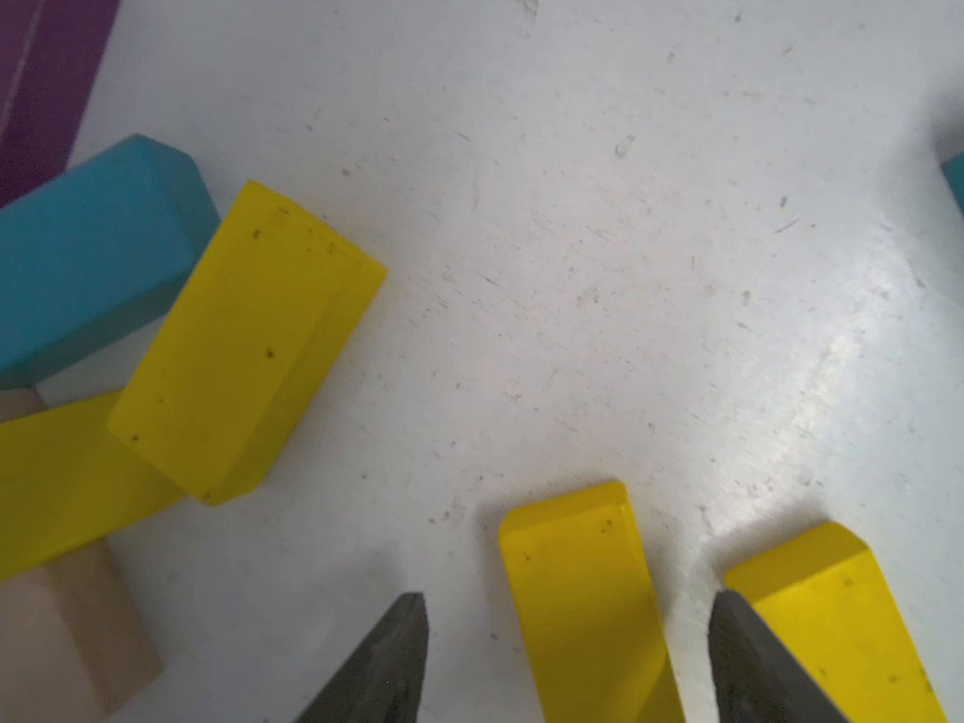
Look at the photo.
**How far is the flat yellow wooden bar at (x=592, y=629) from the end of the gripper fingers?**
1.2 cm.

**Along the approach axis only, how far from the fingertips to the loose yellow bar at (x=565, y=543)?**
0.6 cm.

